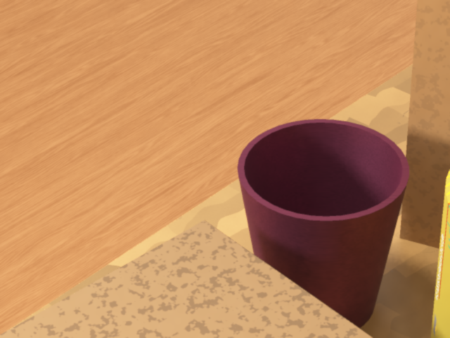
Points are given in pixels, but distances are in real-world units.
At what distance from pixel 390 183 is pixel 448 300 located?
0.319 ft

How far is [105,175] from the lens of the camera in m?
1.940

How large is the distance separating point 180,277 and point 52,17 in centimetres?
178.9

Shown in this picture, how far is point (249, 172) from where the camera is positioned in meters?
0.623

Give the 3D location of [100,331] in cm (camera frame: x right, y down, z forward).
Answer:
(-5.0, 6.4, 53.9)

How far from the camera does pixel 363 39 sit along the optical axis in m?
2.230

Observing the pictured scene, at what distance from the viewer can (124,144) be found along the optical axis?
2002mm

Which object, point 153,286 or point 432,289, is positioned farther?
point 432,289

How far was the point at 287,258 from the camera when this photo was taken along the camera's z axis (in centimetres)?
60.3

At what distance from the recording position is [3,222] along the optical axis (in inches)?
73.16

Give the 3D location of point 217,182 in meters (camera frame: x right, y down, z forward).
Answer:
(-0.010, 0.018, 1.923)

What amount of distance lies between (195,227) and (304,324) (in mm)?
77

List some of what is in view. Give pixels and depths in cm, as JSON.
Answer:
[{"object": "cup", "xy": [325, 186], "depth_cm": 65.5}]

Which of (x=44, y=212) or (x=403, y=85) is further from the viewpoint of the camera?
(x=44, y=212)

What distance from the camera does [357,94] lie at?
2.097 metres

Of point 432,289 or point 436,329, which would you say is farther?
point 432,289

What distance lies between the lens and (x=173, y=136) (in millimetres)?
2014

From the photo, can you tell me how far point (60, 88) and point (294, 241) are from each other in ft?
5.148
